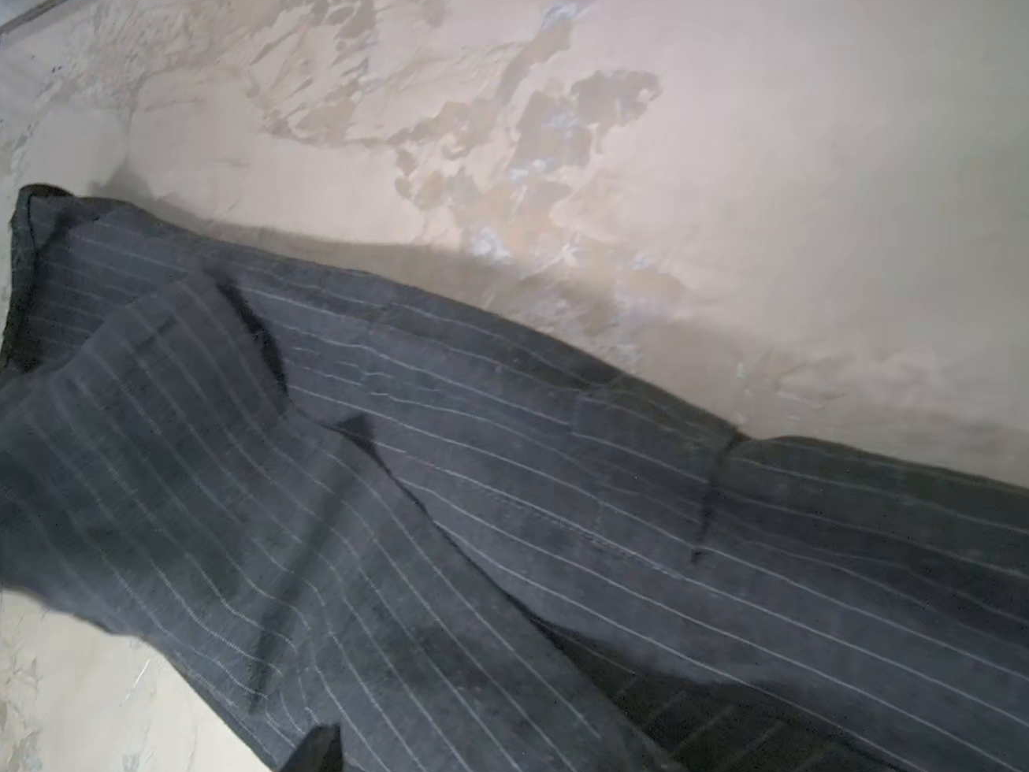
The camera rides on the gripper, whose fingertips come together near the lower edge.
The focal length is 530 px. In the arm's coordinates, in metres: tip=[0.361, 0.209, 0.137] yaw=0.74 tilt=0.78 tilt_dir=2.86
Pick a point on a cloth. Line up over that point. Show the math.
Cloth: at (417, 531)
Spot straight below the gripper: (606, 660)
Error right in the image: about -0.074 m
Error up in the image: about 0.045 m
Image right, in the arm's axes = (cos(yaw), sin(yaw)) = (cos(0.74), sin(0.74)) = (0.738, 0.674)
Image up, in the arm's axes = (-sin(yaw), cos(yaw)) = (-0.674, 0.738)
Move = error right * image right + error up * image up = -0.074 * (0.738, 0.674) + 0.045 * (-0.674, 0.738) = (-0.085, -0.017) m
Target = tip + move = (0.361, 0.209) + (-0.085, -0.017) = (0.276, 0.192) m
Distance to move = sqrt((-0.085)^2 + (-0.017)^2) = 0.087 m
Lined up before the move (within 0.02 m)? 0.087 >= 0.02, so no
